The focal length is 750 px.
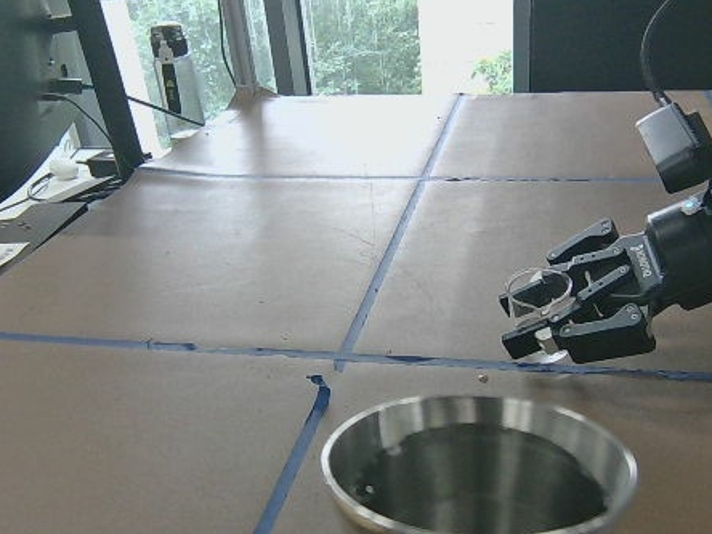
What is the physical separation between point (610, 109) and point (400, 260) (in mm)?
575

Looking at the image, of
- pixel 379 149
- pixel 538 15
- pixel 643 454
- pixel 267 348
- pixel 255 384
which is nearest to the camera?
pixel 643 454

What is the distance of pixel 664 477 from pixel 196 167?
0.787 meters

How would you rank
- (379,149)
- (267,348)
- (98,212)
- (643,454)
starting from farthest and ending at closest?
1. (379,149)
2. (98,212)
3. (267,348)
4. (643,454)

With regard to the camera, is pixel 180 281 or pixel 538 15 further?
pixel 538 15

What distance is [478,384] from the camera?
0.558 metres

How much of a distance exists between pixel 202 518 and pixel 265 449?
69 millimetres

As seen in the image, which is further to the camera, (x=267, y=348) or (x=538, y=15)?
(x=538, y=15)

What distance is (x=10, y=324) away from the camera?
0.714 metres

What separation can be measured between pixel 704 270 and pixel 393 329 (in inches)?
10.33

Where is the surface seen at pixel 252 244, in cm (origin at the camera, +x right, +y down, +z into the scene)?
(-11.2, -2.4, 82.4)

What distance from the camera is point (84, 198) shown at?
3.752 feet

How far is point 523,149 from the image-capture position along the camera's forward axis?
101.7 centimetres

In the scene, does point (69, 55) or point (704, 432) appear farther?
point (69, 55)

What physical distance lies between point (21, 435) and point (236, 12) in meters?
0.909

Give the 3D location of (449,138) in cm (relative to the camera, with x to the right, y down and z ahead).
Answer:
(13.7, -18.6, 108.6)

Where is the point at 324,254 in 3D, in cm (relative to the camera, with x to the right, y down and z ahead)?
(-3.2, -1.3, 78.4)

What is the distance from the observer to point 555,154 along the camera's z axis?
38.83 inches

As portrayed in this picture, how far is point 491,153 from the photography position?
3.330ft

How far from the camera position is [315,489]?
47.7 centimetres

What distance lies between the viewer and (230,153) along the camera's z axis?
1110mm

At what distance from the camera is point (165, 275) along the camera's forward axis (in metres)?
0.776

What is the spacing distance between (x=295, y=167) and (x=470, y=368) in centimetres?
52.8
